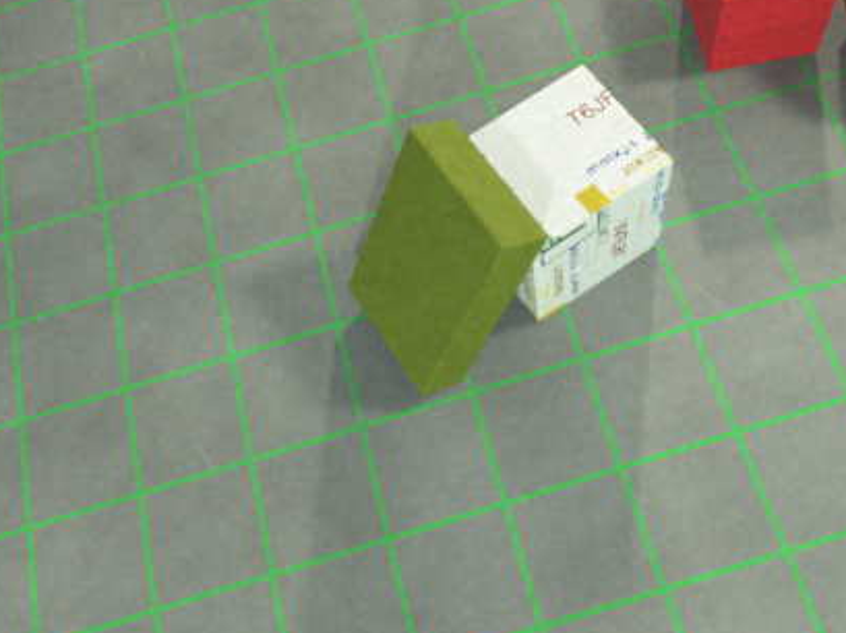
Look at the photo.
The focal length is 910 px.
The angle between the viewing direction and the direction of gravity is 24 degrees.
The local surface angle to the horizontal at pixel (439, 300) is 58 degrees.
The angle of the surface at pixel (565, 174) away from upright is 90 degrees.
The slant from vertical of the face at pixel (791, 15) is 0 degrees.
